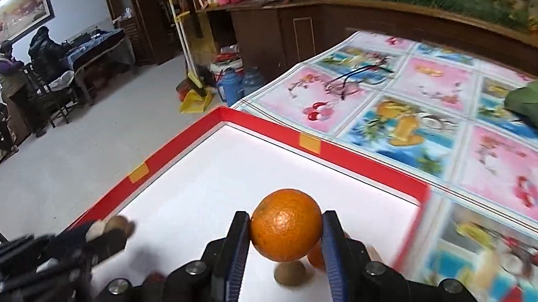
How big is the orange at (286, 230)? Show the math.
True size: about 3.2 cm
Opposite edges: (286, 189), (286, 261)
Size in the image = 261 - 189 = 72 px
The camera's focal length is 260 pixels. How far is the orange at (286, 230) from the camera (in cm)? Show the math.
Depth = focal length * true size / size in the image = 260 * 3.2 / 72 = 11.6 cm
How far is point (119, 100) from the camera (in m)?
2.594
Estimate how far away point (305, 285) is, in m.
0.175
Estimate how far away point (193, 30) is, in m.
2.026
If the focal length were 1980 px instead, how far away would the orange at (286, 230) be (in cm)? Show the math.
Depth = focal length * true size / size in the image = 1980 * 3.2 / 72 = 88.0 cm
